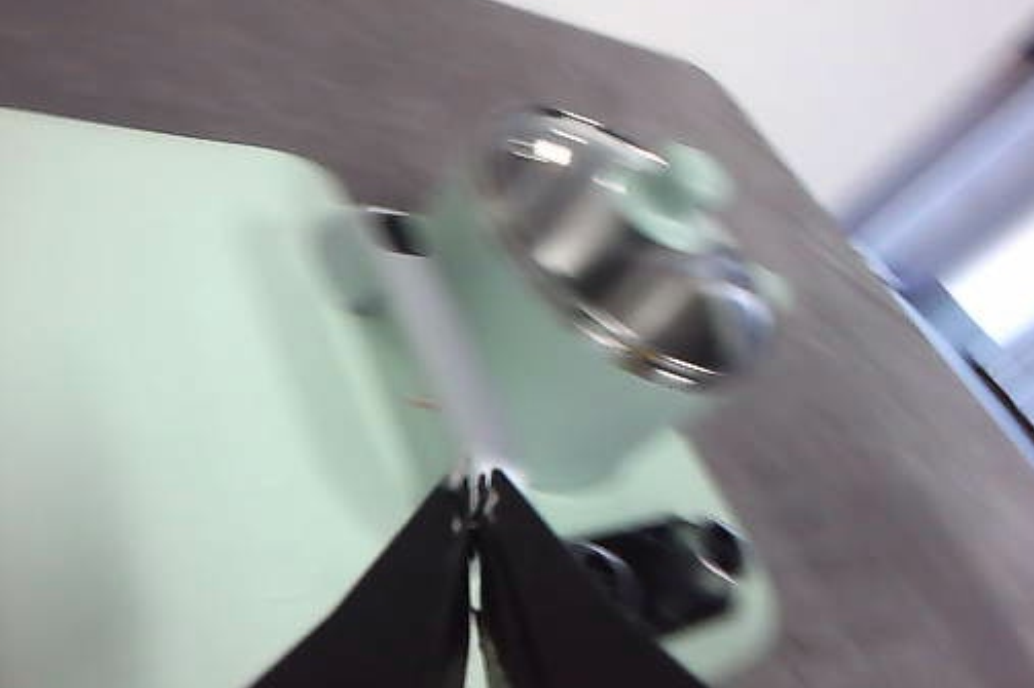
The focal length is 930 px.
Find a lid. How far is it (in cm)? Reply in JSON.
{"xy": [607, 224], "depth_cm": 37.5}
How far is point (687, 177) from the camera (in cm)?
37.3
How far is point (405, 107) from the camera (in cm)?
67.2
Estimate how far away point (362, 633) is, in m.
0.083
